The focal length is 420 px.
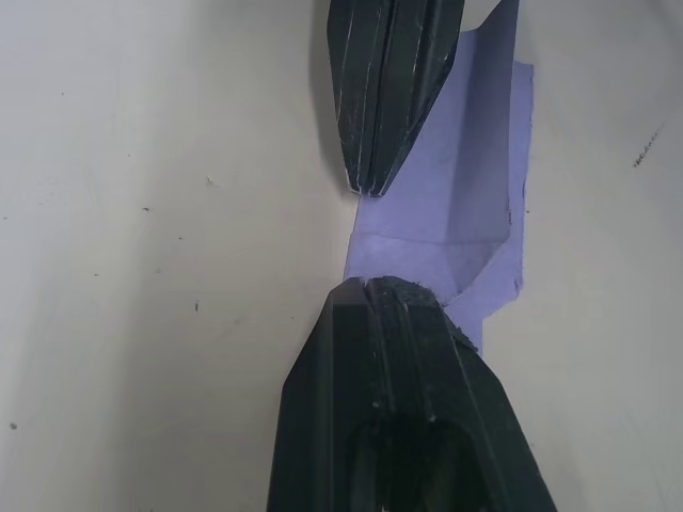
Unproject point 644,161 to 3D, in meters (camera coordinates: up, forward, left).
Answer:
(0.025, 0.118, -0.085)

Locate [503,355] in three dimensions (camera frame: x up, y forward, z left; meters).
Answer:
(-0.023, 0.093, -0.035)

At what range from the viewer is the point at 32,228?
94 mm

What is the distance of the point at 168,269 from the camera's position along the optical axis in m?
0.093

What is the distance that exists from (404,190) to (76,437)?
9.0cm

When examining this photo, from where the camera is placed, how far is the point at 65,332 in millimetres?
87

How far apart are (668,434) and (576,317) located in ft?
0.101

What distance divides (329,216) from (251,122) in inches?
1.28

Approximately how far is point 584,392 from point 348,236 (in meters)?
0.064

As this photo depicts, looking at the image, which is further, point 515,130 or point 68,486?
point 515,130

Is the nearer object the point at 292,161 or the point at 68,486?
the point at 68,486

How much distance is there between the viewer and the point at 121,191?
0.099 m

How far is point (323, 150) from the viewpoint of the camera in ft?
0.358

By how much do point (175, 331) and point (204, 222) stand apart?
2.6 cm

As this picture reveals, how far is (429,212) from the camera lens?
0.107 m

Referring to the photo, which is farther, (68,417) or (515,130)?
(515,130)

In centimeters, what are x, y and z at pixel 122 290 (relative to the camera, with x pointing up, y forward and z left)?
(-0.8, 9.1, 4.8)

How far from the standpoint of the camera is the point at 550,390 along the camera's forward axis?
9.2cm

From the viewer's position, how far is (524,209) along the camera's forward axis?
10.5 cm

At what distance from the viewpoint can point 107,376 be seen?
0.277ft

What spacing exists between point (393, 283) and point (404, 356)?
0.065 feet
